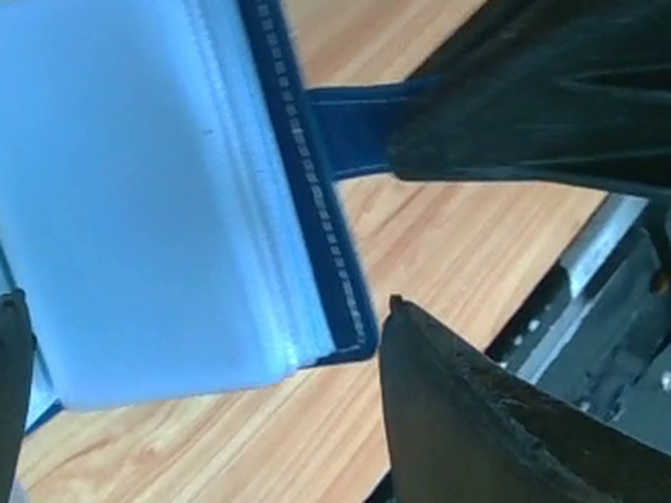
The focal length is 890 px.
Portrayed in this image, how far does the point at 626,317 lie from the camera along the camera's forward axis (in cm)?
38.9

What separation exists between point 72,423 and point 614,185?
142 mm

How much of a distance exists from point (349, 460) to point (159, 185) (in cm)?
14.3

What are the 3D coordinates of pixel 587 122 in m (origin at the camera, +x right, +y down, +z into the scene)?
(0.043, -0.023, 0.161)

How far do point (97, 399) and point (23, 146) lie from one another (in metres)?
0.061

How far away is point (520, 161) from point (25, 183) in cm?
9.9

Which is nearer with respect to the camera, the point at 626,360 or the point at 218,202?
the point at 218,202

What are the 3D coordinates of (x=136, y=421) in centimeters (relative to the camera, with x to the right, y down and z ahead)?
(-5.4, 4.6, 23.6)

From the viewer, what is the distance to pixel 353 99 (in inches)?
6.90

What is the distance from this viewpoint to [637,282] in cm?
39.0

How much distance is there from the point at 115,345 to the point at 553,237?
7.98 inches

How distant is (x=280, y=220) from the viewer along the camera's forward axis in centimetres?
18.5

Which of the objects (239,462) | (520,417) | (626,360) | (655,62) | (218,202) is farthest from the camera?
(626,360)

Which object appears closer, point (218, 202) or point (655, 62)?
point (655, 62)

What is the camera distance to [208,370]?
0.640 feet

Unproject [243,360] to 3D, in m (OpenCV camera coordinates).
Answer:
(-0.021, 0.024, 0.194)

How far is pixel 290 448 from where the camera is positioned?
273mm

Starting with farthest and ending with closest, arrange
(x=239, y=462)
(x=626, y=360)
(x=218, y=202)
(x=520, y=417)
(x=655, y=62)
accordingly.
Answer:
(x=626, y=360) > (x=239, y=462) > (x=218, y=202) > (x=655, y=62) > (x=520, y=417)

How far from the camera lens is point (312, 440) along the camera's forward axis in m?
0.279

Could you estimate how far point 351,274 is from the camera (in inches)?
7.55

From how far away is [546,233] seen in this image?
13.57 inches

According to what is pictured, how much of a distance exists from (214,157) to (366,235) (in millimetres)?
112

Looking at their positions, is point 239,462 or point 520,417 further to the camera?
point 239,462
